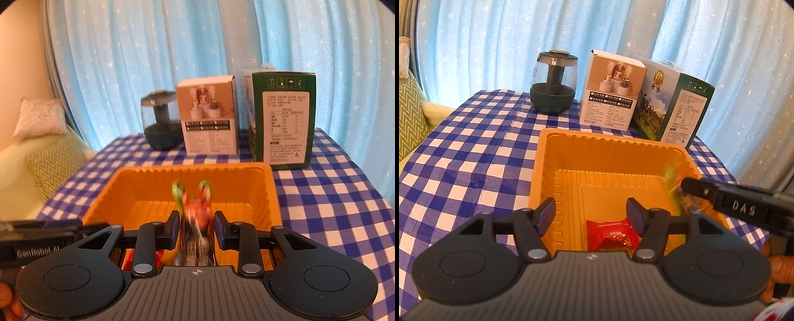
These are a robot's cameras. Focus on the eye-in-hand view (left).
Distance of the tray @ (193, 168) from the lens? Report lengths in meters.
Roughly 0.30 meters
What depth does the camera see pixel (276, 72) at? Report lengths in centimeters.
Roughly 27 centimeters
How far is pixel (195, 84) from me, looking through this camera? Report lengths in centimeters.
Roughly 39 centimeters
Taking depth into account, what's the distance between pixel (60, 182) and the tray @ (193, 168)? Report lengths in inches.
Roughly 42 inches
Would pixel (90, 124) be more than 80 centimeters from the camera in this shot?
Yes
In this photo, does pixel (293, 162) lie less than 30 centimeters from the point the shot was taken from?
No
